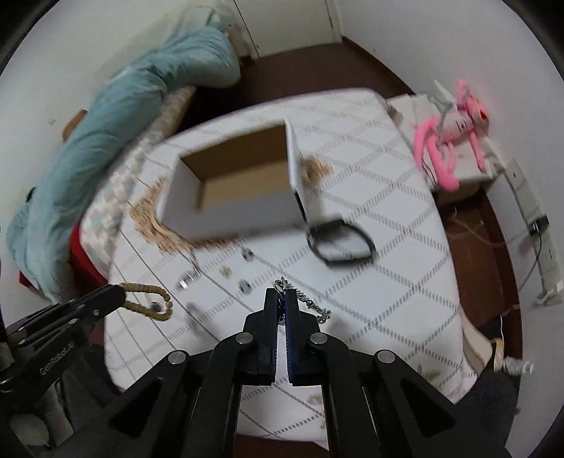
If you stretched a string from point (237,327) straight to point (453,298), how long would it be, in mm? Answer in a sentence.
Between point (237,327) and point (453,298), the distance is 258 mm.
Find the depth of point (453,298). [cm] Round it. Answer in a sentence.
Point (453,298) sits 18 cm from the camera.
